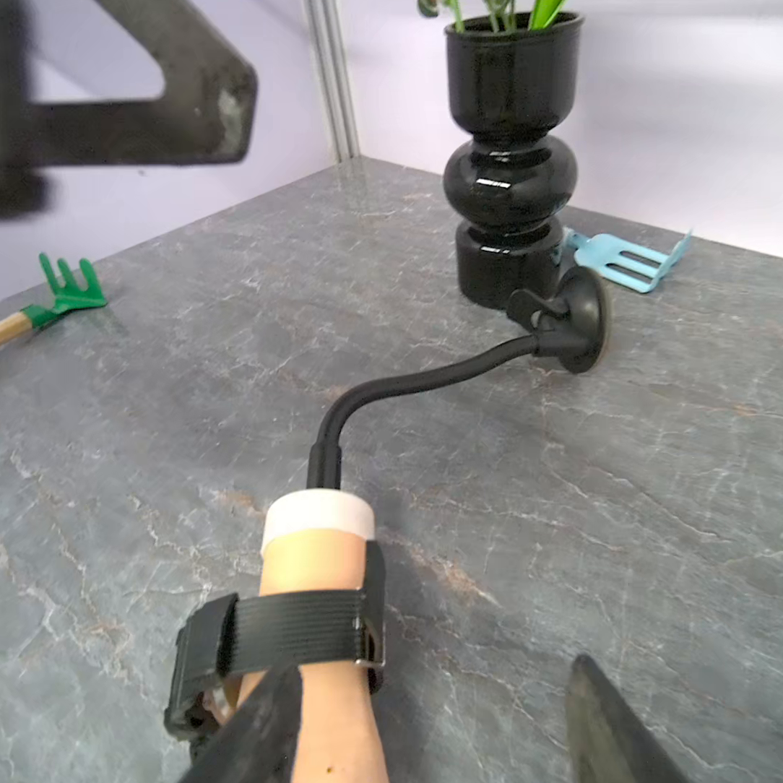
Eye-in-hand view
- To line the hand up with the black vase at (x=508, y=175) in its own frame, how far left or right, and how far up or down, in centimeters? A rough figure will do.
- 6 centimeters right, 7 centimeters up
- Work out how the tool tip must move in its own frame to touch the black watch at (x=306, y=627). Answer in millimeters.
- 43 millimeters left, 48 millimeters down, 56 millimeters forward
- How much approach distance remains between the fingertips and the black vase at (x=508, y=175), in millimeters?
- Roughly 330 millimeters
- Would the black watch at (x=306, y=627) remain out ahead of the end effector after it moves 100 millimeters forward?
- Nope
